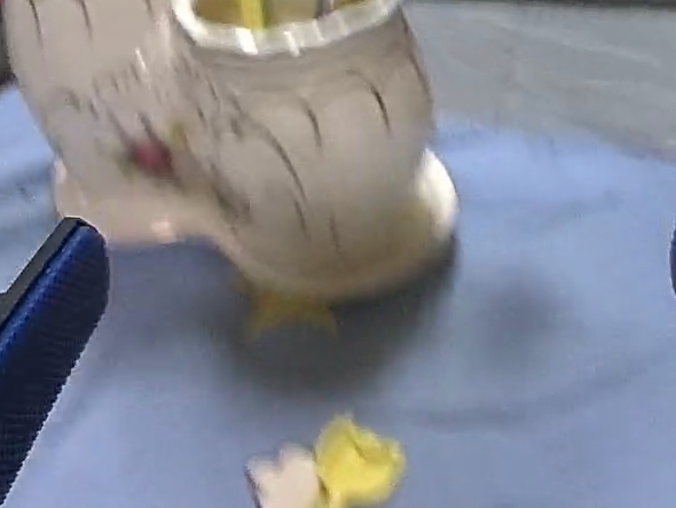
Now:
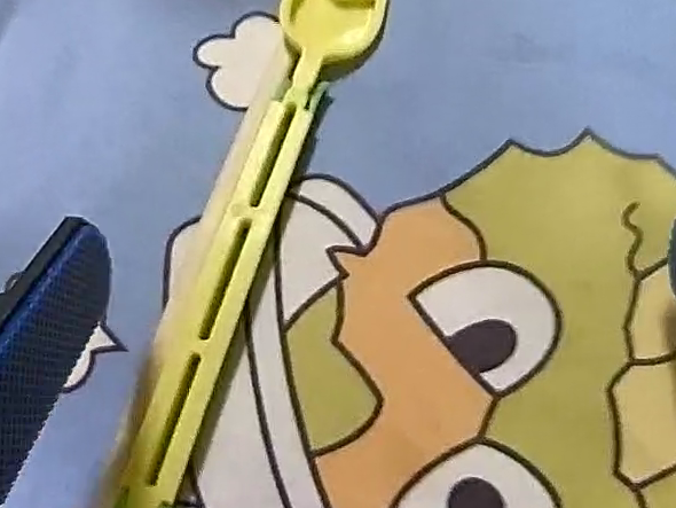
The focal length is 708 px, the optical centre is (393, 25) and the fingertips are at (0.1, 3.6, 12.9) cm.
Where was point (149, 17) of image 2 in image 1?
[212, 432]
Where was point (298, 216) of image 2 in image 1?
out of view
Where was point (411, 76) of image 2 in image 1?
out of view
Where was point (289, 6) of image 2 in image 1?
[324, 451]
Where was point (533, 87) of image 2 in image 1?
out of view
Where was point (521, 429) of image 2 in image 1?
out of view
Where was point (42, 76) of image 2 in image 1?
[118, 458]
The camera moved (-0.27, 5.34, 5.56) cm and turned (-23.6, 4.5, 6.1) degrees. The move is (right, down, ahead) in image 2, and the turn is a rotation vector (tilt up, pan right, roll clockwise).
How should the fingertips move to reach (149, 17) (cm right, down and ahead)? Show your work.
Match in image 1: (212, 432)
Lens distortion: too large to triangulate
Depth ≈ 18.3 cm
Right of the camera ≈ -6.6 cm
Down from the camera ≈ -0.2 cm
Offset = (right, down, depth) - fingertips = (-6.6, -0.2, 18.3) - (0.1, 3.6, 12.9) = (-6.7, -3.8, 5.4) cm
Between the fingers? no
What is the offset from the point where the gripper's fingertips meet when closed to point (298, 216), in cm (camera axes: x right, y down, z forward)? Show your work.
Match in image 1: out of view, so can't triangulate
Depth ≈ 14.2 cm
Right of the camera ≈ -2.0 cm
Down from the camera ≈ 4.0 cm
Offset = (right, down, depth) - fingertips = (-2.0, 4.0, 14.2) - (0.1, 3.6, 12.9) = (-2.1, 0.4, 1.3) cm
Between the fingers? maybe
